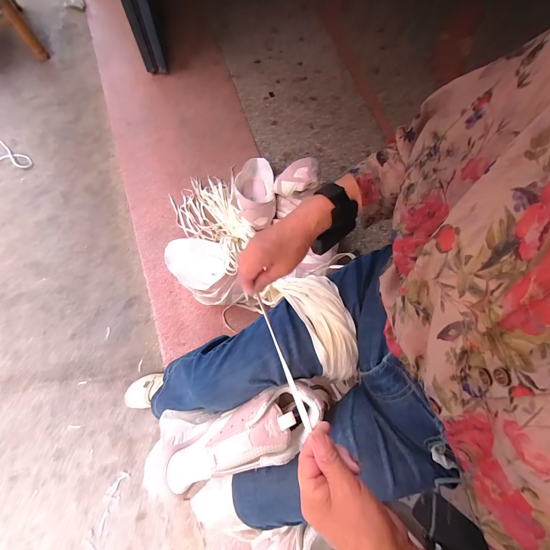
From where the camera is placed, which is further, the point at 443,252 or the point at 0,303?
the point at 0,303

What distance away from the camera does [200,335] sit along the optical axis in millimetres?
818

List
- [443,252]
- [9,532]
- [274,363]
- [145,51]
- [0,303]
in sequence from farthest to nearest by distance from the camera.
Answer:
[145,51], [0,303], [9,532], [274,363], [443,252]

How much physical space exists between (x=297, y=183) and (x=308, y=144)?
424 mm

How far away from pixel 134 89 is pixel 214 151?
0.408 metres

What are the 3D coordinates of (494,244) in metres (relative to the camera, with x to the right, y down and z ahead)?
(0.144, -0.020, 0.172)

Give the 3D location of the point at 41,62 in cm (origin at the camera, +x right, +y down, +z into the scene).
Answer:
(-97.0, -88.4, 109.5)

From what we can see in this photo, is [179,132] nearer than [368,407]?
No

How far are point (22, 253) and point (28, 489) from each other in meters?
0.696

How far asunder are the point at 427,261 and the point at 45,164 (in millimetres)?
1292

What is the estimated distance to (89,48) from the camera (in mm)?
1052

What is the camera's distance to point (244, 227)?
2.908 feet

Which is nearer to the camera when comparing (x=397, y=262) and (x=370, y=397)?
(x=397, y=262)

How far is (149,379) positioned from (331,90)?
52.96 inches

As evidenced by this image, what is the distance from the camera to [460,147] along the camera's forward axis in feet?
0.789

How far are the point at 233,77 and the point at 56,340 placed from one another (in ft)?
3.930

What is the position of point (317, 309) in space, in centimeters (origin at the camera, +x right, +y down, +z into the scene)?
(6.4, 5.3, 39.8)

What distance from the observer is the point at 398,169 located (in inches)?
12.01

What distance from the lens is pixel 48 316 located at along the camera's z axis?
83.2 centimetres

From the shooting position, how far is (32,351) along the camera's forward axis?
0.809 m

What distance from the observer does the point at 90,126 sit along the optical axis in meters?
1.013

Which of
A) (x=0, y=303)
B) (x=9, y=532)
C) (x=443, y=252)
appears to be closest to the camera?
(x=443, y=252)

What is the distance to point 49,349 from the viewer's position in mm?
801
